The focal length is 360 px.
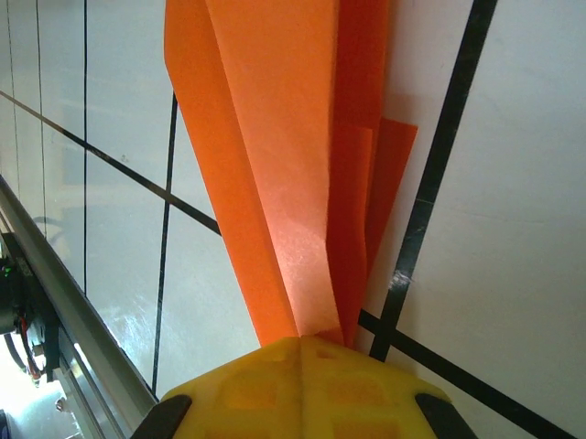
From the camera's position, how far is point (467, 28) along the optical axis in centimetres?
6.1

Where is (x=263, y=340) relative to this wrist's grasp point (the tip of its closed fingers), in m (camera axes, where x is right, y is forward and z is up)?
(-0.011, 0.013, 0.000)

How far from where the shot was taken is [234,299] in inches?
4.64

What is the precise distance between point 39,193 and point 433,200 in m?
0.330

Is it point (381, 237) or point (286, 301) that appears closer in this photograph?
point (381, 237)

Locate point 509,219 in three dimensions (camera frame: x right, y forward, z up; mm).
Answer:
(36, 60, 1)

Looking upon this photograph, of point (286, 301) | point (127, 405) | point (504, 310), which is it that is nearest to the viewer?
point (504, 310)

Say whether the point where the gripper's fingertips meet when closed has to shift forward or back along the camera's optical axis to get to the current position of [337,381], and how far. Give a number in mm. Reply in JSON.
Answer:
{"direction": "back", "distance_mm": 24}

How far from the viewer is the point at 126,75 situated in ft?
0.516

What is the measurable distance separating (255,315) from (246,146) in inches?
1.98

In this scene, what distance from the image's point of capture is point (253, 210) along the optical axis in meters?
0.102

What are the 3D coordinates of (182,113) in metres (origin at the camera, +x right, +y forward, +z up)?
(-0.036, 0.117, 0.036)

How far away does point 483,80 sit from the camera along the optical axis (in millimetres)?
61

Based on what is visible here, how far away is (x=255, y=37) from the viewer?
74mm

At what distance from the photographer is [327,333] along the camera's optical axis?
0.083 meters

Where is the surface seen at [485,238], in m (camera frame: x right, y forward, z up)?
(0.034, 0.063, -0.003)

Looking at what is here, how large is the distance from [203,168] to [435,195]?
73 mm

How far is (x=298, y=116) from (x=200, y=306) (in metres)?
0.087

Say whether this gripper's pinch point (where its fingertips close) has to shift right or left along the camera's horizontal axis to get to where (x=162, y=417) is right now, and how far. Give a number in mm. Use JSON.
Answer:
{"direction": "left", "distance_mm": 23}

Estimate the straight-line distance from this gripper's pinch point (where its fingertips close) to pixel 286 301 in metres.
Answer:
0.015

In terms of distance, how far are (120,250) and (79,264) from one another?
0.078m

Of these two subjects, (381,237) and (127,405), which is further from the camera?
(127,405)

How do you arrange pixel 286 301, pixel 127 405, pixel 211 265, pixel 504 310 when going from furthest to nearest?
pixel 127 405, pixel 211 265, pixel 286 301, pixel 504 310

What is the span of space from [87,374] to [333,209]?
0.265 meters

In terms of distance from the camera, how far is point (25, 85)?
0.294 metres

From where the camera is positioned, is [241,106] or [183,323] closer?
[241,106]

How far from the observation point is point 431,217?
0.228 ft
